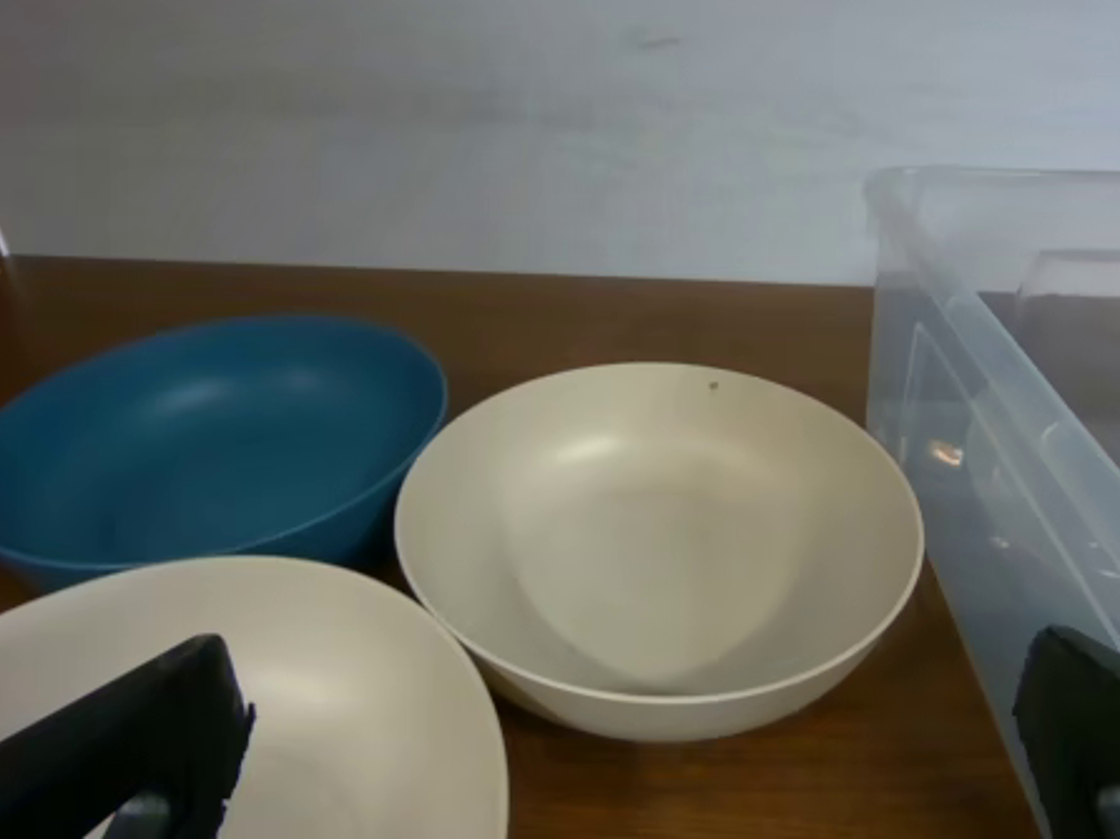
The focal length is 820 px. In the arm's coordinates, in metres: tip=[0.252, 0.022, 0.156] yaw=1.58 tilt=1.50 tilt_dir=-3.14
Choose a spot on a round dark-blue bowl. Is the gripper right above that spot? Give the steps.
Round dark-blue bowl: at (227, 438)
Going straight down, the gripper lands: below the picture
Error right in the picture ≈ -0.215 m
Error up in the picture ≈ 0.293 m
Picture right, in the arm's axes = (cos(yaw), sin(yaw)) = (cos(1.58), sin(1.58)) = (-0.009, 1.000)
Picture up, in the arm's axes = (-sin(yaw), cos(yaw)) = (-1.000, -0.009)
Move = error right × picture right + error up × picture up = -0.215 × (-0.009, 1.000) + 0.293 × (-1.000, -0.009) = (-0.291, -0.218) m
Target = tip + move = (0.252, 0.022) + (-0.291, -0.218) = (-0.039, -0.196) m
Distance to move = √((-0.291)² + (-0.218)²) = 0.364 m
Lined up (within 0.02 m)? 0.364 ≥ 0.02, so no
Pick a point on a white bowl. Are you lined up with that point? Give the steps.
White bowl: at (664, 521)
Going straight down, the gripper lands: below the picture
Error right in the picture ≈ 0.015 m
Error up in the picture ≈ 0.233 m
Picture right, in the arm's axes = (cos(yaw), sin(yaw)) = (cos(1.58), sin(1.58)) = (-0.009, 1.000)
Picture up, in the arm's axes = (-sin(yaw), cos(yaw)) = (-1.000, -0.009)
Move = error right × picture right + error up × picture up = 0.015 × (-0.009, 1.000) + 0.233 × (-1.000, -0.009) = (-0.233, 0.013) m
Target = tip + move = (0.252, 0.022) + (-0.233, 0.013) = (0.019, 0.035) m
Distance to move = √((-0.233)² + 0.013²) = 0.233 m
Lined up (within 0.02 m)? 0.233 ≥ 0.02, so no
